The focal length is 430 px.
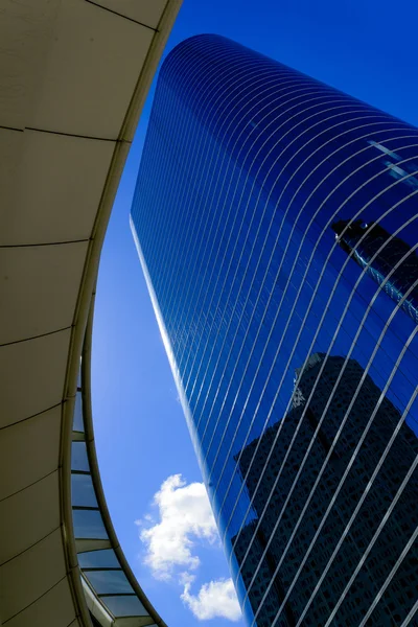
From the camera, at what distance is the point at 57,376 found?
6152 mm

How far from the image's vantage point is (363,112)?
6450cm

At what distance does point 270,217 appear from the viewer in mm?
57188

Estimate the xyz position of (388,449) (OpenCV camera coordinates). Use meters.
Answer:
(14.62, 11.12, 35.34)

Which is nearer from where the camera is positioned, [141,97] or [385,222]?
[141,97]

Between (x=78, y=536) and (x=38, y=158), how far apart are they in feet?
34.2

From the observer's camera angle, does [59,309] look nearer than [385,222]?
Yes

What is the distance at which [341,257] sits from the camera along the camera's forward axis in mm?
43406

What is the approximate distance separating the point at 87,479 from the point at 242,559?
4552 centimetres

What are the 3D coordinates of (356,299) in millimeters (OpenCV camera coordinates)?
(13639, -1301, 39969)

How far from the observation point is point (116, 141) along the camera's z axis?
5051mm

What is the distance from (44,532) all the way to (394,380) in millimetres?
32501

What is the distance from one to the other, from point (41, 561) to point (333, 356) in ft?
123

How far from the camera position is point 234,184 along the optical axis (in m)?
68.9

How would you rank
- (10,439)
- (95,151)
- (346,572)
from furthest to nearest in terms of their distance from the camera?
(346,572), (10,439), (95,151)

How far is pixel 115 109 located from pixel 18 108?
107 centimetres

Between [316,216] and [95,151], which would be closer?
[95,151]

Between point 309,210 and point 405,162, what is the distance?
11.5 m

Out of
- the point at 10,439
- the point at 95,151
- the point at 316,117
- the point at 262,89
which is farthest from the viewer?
the point at 262,89

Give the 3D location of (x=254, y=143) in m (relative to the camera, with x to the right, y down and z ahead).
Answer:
(6.99, -26.11, 66.62)

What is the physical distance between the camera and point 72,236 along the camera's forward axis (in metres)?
5.28

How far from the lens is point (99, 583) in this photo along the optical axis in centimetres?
1228

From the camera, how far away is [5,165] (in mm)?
4250
